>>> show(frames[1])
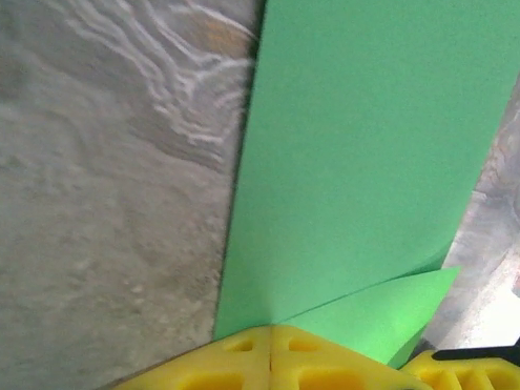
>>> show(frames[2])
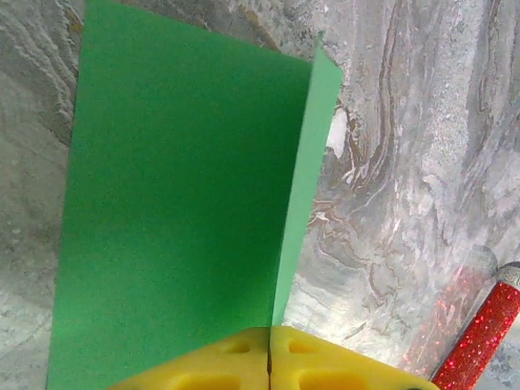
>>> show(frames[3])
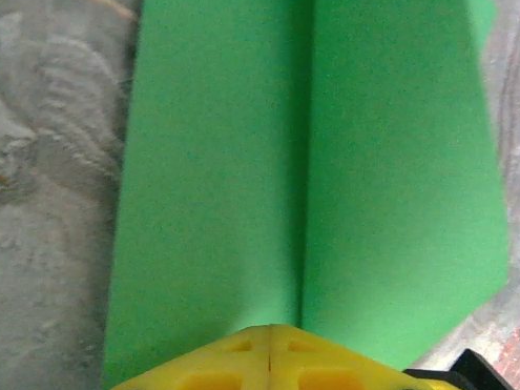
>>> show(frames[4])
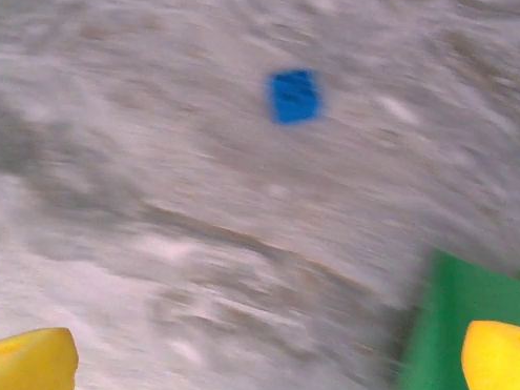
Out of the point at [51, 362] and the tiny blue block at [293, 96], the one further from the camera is the tiny blue block at [293, 96].
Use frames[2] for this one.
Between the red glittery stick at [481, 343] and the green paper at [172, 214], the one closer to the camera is the green paper.
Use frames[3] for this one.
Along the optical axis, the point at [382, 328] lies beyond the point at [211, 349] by 2.1 centimetres.
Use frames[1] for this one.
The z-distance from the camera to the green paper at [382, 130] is 8.8 centimetres.
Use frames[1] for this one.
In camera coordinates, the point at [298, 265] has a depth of 8.8 centimetres.
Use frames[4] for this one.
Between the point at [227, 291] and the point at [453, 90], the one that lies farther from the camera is the point at [453, 90].
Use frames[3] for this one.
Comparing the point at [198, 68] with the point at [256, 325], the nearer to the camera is the point at [198, 68].
